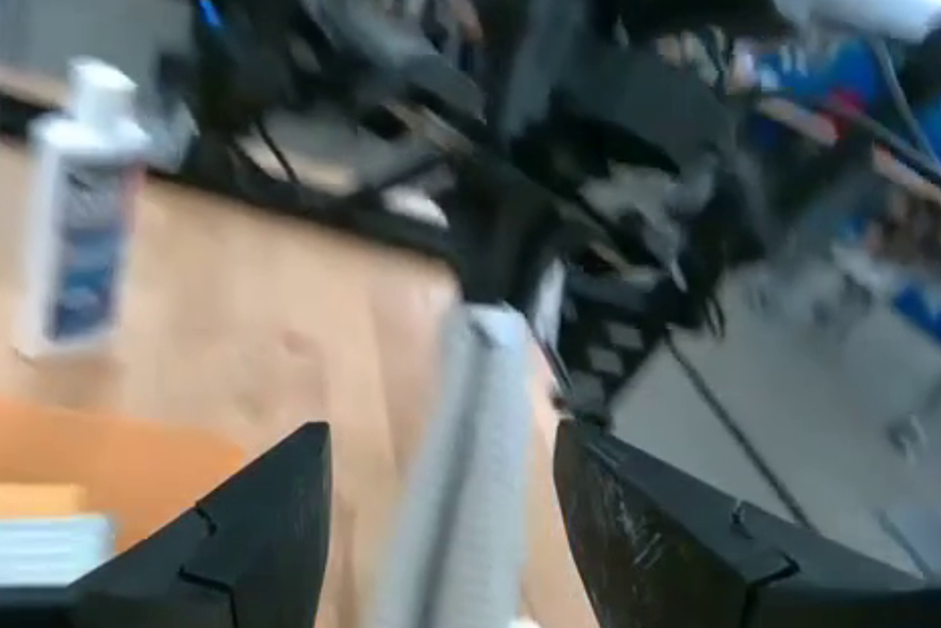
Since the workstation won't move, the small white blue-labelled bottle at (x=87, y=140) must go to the right in the image to meet it.
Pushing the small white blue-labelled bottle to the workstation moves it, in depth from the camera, farther
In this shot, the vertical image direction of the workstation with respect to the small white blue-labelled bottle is down.
